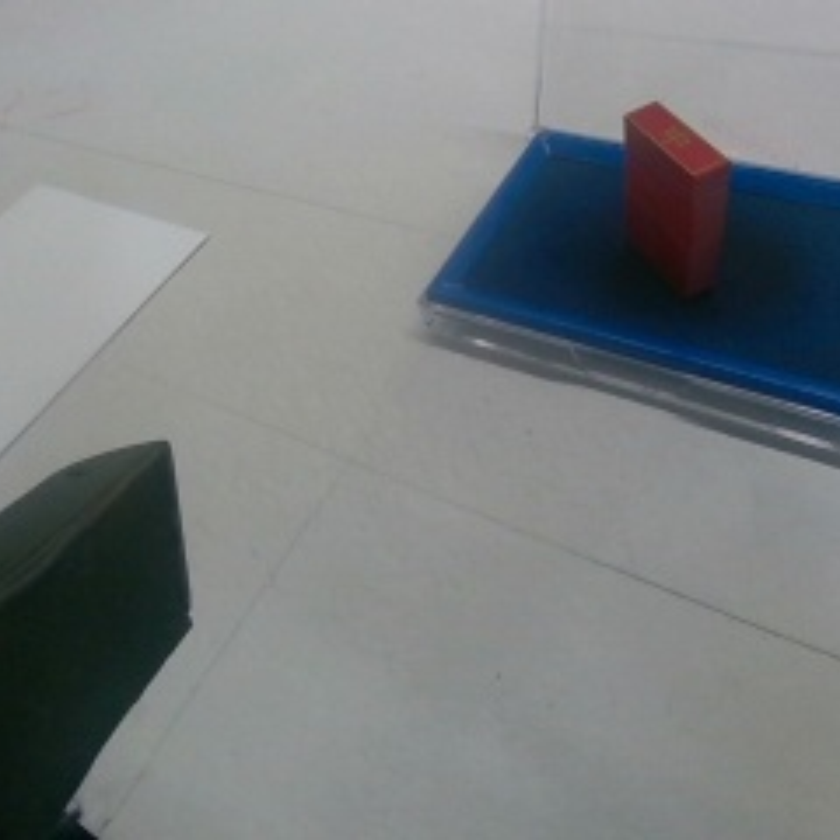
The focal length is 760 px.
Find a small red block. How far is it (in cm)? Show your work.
Location: (677, 169)
Edges: (676, 119), (682, 291)
Size in the image = sqrt((682 - 676)^2 + (291 - 119)^2) = 172 px
True size ≈ 4.5 cm
Distance from the camera = focal length * true size / size in the image = 760 * 4.5 / 172 = 19.9 cm
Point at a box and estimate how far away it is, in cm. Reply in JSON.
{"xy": [838, 92], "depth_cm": 27.8}
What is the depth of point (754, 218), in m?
0.230
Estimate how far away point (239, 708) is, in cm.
18.4
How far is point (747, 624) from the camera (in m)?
0.177
